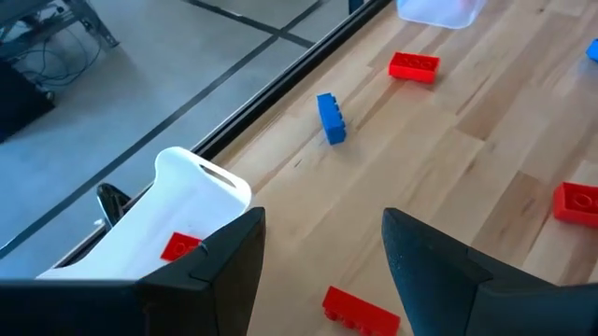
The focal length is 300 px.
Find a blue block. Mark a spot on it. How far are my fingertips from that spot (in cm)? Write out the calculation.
Where the fingertips would meet: at (329, 223), depth ≈ 11.0 cm
Blue block: at (331, 116), depth ≈ 38.7 cm
Forward = object depth − fingertip depth = 38.7 − 11.0 = 27.7 cm
Right of the fingertips ≈ 2.8 cm
Down from the fingertips ≈ -8.9 cm
Distance = √(forward² + right² + down²) = √(27.7² + 2.8² + (-8.9)²) = 29.2 cm
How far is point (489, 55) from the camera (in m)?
0.435
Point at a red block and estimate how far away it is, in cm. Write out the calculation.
Pixel: (412, 66)
Opposite edges: (390, 63), (436, 71)
Apparent size = √((436 − 390)² + (71 − 63)²) = 47 px
True size ≈ 6.4 cm
Depth = focal length × true size / apparent size = 300 × 6.4 / 47 = 40.9 cm
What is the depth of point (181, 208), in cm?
38.1
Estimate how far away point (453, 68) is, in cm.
43.4
